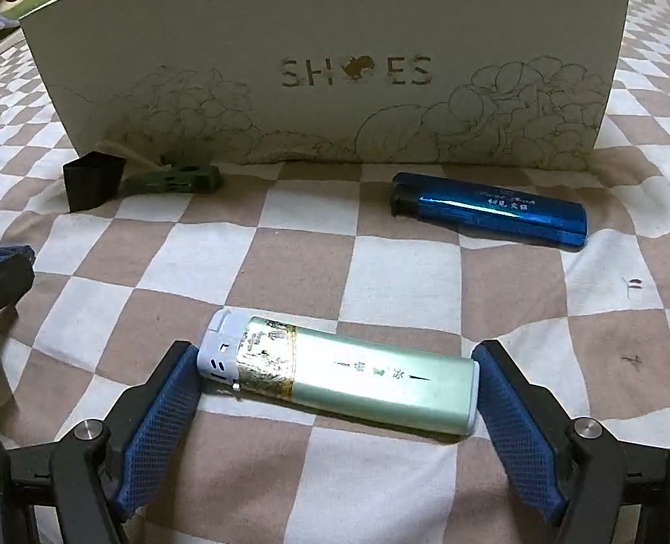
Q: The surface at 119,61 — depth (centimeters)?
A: 15.8 cm
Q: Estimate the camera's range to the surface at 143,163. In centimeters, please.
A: 18.9 cm
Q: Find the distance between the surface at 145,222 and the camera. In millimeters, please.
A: 168 mm
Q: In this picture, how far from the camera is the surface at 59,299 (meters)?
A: 0.142 m
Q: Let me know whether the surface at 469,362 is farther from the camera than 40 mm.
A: yes
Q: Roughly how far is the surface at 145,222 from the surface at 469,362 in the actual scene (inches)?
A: 5.7 in
